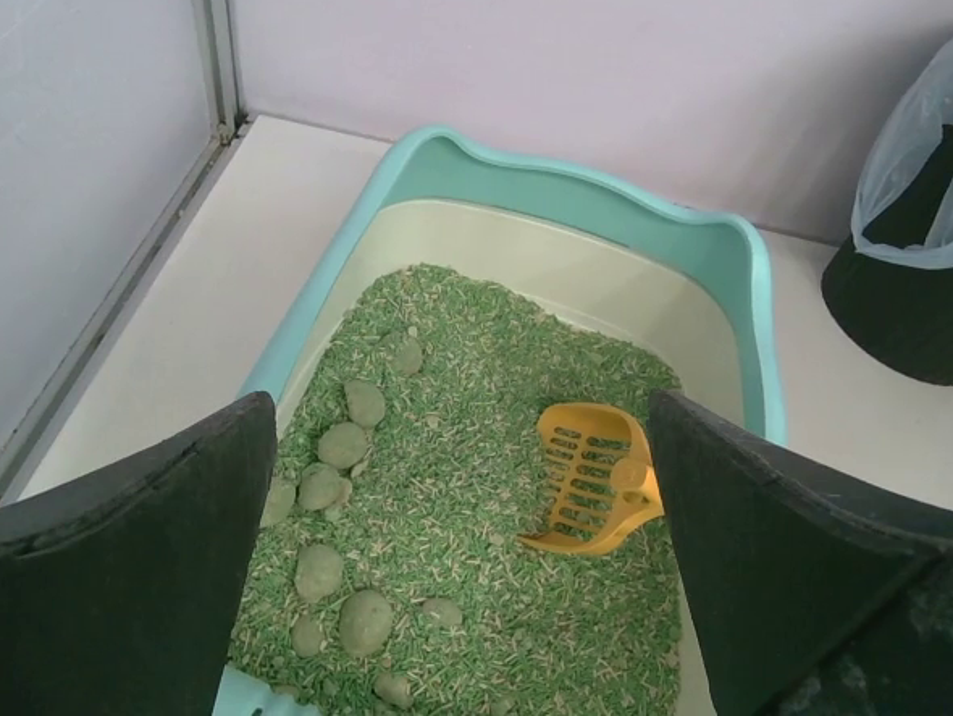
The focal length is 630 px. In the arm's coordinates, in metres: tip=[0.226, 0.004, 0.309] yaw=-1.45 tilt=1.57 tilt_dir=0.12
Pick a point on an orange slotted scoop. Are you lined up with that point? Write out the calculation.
Orange slotted scoop: at (596, 445)
Going straight down, the gripper lands at: (385, 667)
Error right in the image: about 0.142 m
Error up in the image: about 0.148 m
Image right, in the arm's axes = (cos(yaw), sin(yaw)) = (cos(-1.45), sin(-1.45)) = (0.121, -0.993)
Image up, in the arm's axes = (-sin(yaw), cos(yaw)) = (0.993, 0.121)
Move = error right * image right + error up * image up = 0.142 * (0.121, -0.993) + 0.148 * (0.993, 0.121) = (0.164, -0.123) m
Target = tip + move = (0.226, 0.004) + (0.164, -0.123) = (0.390, -0.119) m
Length of the move = sqrt(0.164^2 + (-0.123)^2) = 0.205 m
Lined up (within 0.02 m)? 0.205 >= 0.02, so no
